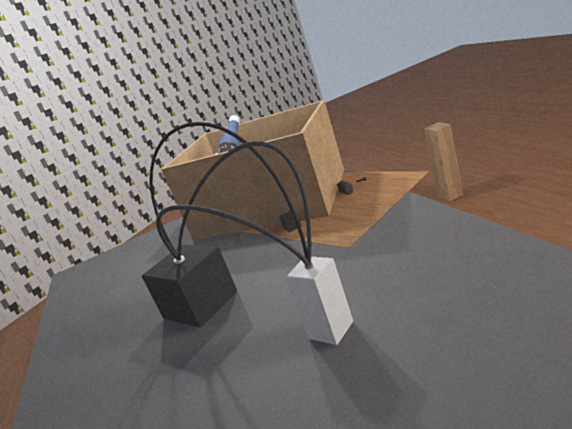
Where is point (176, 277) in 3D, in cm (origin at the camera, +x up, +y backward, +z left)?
(-11.7, -82.9, 20.3)

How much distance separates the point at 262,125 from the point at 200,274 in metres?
0.645

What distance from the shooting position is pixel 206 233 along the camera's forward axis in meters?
1.242

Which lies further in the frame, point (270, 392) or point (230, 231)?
point (230, 231)

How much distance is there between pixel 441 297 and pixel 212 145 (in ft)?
3.034

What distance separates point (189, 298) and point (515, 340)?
531mm

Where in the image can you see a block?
(288, 222)

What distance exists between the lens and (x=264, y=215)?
3.837 feet

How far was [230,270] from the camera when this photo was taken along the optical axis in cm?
103.3

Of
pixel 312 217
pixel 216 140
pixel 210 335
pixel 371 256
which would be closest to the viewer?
pixel 210 335

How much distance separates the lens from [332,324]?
693 millimetres

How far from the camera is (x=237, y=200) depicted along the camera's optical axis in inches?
45.98

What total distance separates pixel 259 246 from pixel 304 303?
1.368 ft

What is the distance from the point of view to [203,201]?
3.918ft

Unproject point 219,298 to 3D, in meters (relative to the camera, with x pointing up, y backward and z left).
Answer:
(-0.169, -0.898, 0.133)

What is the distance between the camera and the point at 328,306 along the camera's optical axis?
2.241 ft

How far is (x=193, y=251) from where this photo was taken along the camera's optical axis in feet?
2.987

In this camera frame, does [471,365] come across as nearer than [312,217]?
Yes
